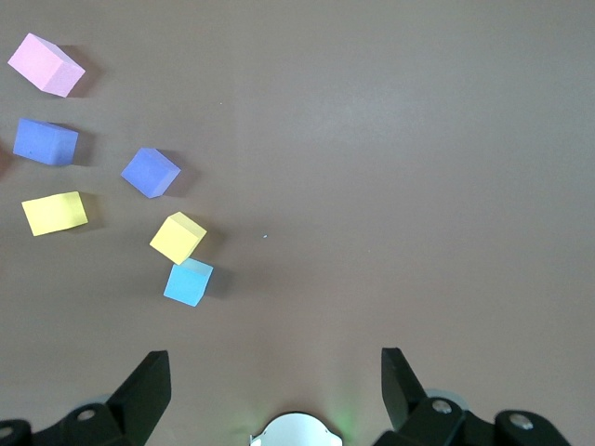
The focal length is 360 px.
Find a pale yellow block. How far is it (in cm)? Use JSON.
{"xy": [54, 213], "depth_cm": 59.7}
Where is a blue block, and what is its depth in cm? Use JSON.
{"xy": [150, 172], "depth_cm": 59.1}
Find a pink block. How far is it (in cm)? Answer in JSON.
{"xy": [38, 59], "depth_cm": 55.5}
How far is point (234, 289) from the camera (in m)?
0.687
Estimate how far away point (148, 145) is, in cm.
63.8
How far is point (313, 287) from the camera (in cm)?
68.6
